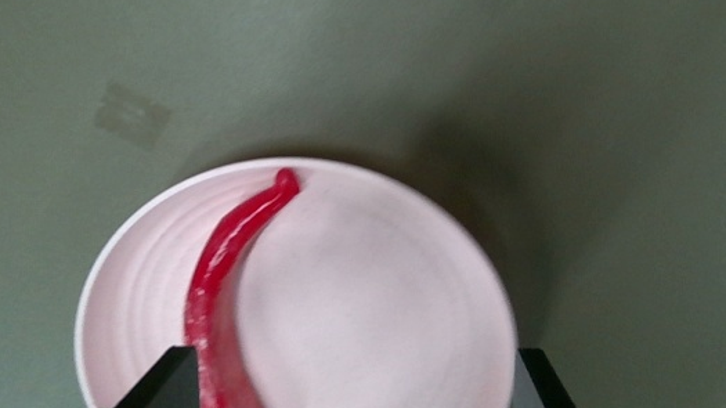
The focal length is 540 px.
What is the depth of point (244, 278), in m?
0.252
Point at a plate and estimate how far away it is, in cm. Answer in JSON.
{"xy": [378, 324], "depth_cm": 26.1}
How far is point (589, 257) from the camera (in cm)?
25.7
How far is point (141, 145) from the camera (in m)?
0.240
